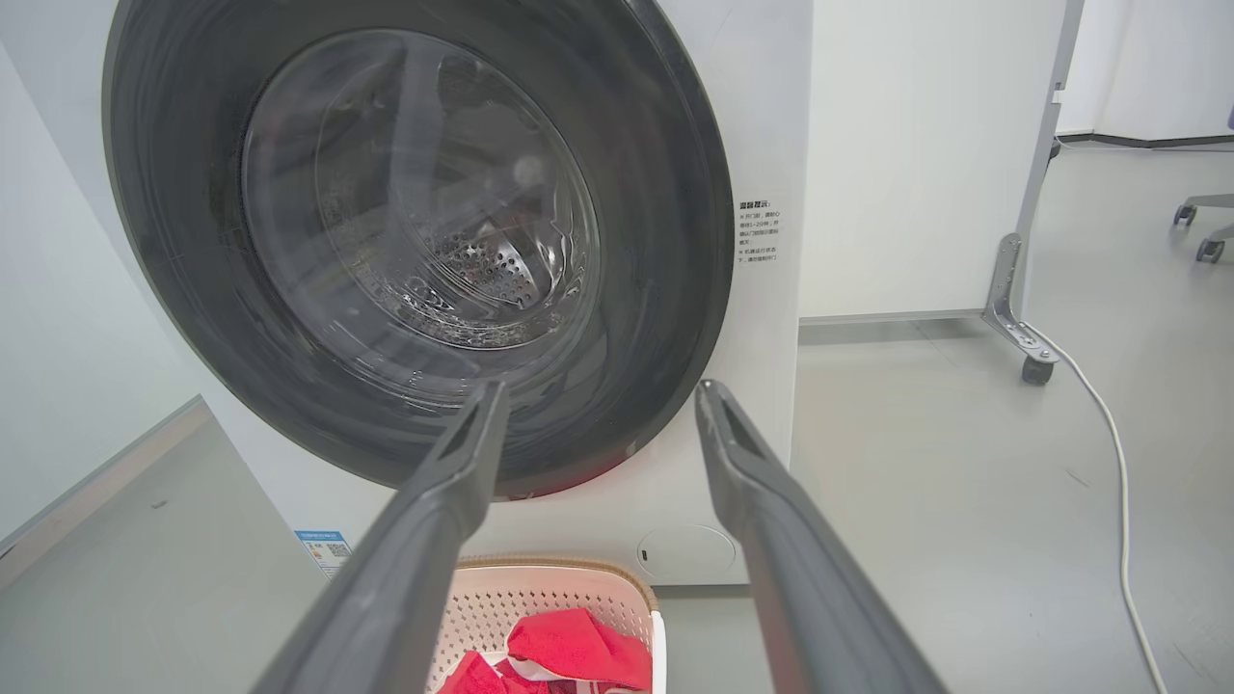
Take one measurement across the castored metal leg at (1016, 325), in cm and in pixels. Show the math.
Real size: about 25.7 cm
Endpoints: (995, 258), (1034, 383)
Size in pixels = sqrt((1034 - 995)^2 + (383 - 258)^2) = 131 px
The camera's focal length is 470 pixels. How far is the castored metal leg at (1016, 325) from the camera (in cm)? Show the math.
Distance = focal length * real size / size in pixels = 470 * 25.7 / 131 = 92.2 cm
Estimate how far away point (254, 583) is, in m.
0.711
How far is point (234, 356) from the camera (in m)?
0.427
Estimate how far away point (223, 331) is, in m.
0.417
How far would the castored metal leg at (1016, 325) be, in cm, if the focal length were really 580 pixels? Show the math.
Distance = focal length * real size / size in pixels = 580 * 25.7 / 131 = 113.8 cm
